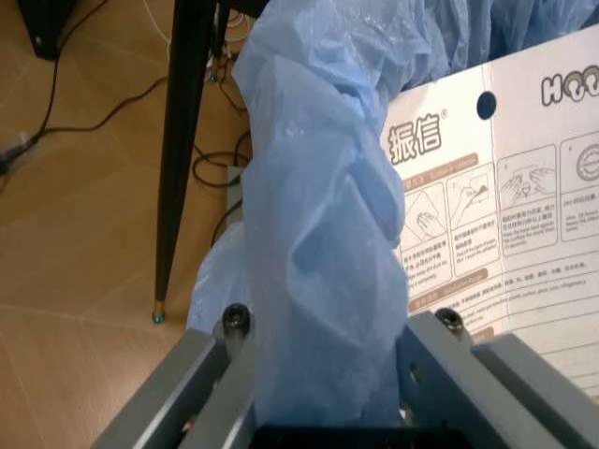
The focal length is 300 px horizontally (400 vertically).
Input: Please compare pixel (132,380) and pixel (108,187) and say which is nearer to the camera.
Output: pixel (132,380)
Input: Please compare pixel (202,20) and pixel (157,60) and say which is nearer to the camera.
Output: pixel (202,20)
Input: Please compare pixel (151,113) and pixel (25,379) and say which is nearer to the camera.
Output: pixel (25,379)
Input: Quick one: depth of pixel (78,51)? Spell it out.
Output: one hundred nine centimetres
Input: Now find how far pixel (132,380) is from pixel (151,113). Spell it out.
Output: sixty-nine centimetres
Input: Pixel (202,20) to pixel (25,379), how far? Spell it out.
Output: seventy-six centimetres
